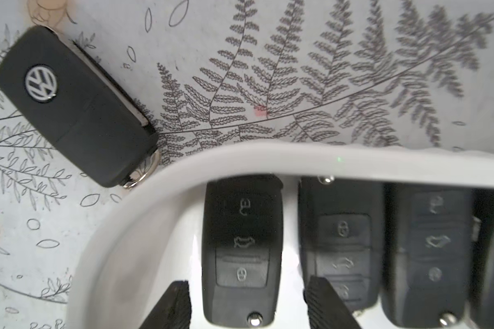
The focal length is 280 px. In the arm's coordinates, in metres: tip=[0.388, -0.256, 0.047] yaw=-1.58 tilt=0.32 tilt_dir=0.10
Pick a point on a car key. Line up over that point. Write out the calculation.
Car key: pixel (242, 253)
Where the gripper would land: (246, 261)
Offset right in the picture ≈ -0.002 m
Offset up in the picture ≈ 0.003 m
Picture right, in the arm's axes = (cos(yaw), sin(yaw)) = (cos(-1.58), sin(-1.58)) = (-0.009, -1.000)
Picture up, in the arm's axes = (-sin(yaw), cos(yaw)) = (1.000, -0.009)
Move = offset right × picture right + offset up × picture up = -0.002 × (-0.009, -1.000) + 0.003 × (1.000, -0.009) = (0.003, 0.002) m
New position = tip + move = (0.388, -0.256) + (0.003, 0.002) = (0.391, -0.254) m
Length of the move = √(0.003² + 0.002²) = 0.004 m
Lined up to begin with (within 0.02 m)? 0.004 < 0.02, so yes
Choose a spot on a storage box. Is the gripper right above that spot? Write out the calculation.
Storage box: pixel (119, 226)
Where the gripper would land: (246, 261)
Offset right in the picture ≈ -0.027 m
Offset up in the picture ≈ 0.036 m
Picture right, in the arm's axes = (cos(yaw), sin(yaw)) = (cos(-1.58), sin(-1.58)) = (-0.009, -1.000)
Picture up, in the arm's axes = (-sin(yaw), cos(yaw)) = (1.000, -0.009)
Move = offset right × picture right + offset up × picture up = -0.027 × (-0.009, -1.000) + 0.036 × (1.000, -0.009) = (0.036, 0.027) m
New position = tip + move = (0.388, -0.256) + (0.036, 0.027) = (0.424, -0.229) m
Length of the move = √(0.036² + 0.027²) = 0.045 m
Lined up (within 0.02 m)? 0.045 ≥ 0.02, so no
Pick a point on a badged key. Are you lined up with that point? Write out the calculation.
Badged key: pixel (77, 106)
Where the gripper would land: (246, 261)
Offset right in the picture ≈ -0.067 m
Offset up in the picture ≈ 0.058 m
Picture right, in the arm's axes = (cos(yaw), sin(yaw)) = (cos(-1.58), sin(-1.58)) = (-0.009, -1.000)
Picture up, in the arm's axes = (-sin(yaw), cos(yaw)) = (1.000, -0.009)
Move = offset right × picture right + offset up × picture up = -0.067 × (-0.009, -1.000) + 0.058 × (1.000, -0.009) = (0.059, 0.066) m
New position = tip + move = (0.388, -0.256) + (0.059, 0.066) = (0.447, -0.190) m
Length of the move = √(0.059² + 0.066²) = 0.089 m
Lined up (within 0.02 m)? 0.089 ≥ 0.02, so no
